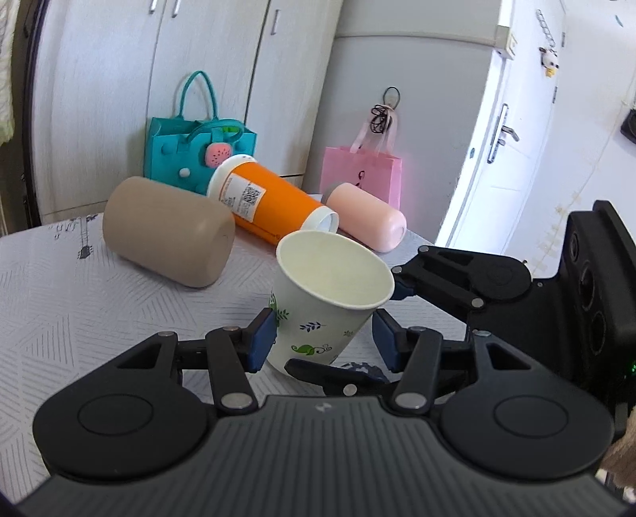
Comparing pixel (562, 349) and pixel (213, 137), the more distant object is pixel (213, 137).
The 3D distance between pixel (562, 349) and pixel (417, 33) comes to 1035 millimetres.
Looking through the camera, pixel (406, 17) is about 784 millimetres away.
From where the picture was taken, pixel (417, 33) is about 775 millimetres away.
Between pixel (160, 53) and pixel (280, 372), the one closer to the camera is pixel (280, 372).
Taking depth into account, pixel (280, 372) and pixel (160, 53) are 849 millimetres apart.
